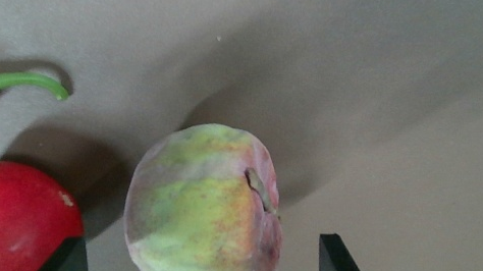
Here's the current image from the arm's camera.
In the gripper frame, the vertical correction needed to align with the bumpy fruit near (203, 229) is 1.5 cm up.
